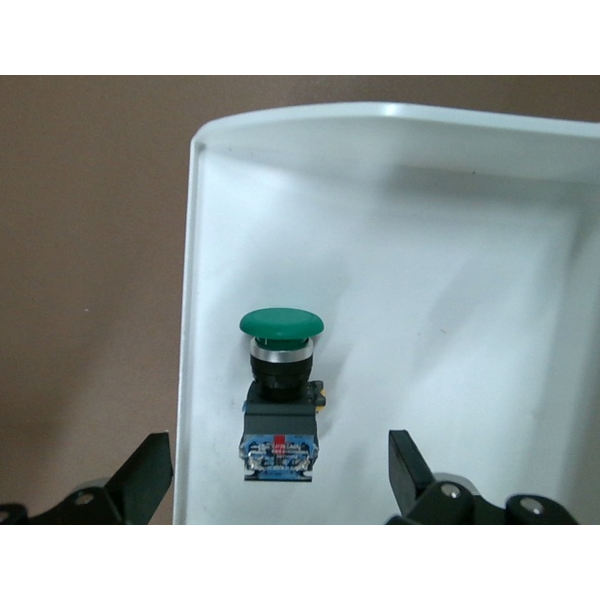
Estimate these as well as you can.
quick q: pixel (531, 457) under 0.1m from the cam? nope
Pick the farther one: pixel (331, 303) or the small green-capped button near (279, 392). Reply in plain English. The more distant is pixel (331, 303).
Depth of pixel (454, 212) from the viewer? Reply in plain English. Looks like 0.193m.
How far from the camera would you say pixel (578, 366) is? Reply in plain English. Maybe 0.200m.
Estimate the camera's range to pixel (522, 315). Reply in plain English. That's 0.201m.
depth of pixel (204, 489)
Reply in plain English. Depth: 0.216m.
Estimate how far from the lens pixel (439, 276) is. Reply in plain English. Approximately 0.197m.
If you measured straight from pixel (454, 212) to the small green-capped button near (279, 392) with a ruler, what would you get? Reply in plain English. Best guess: 0.128m.
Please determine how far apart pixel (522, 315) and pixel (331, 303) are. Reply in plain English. That's roughly 0.105m.
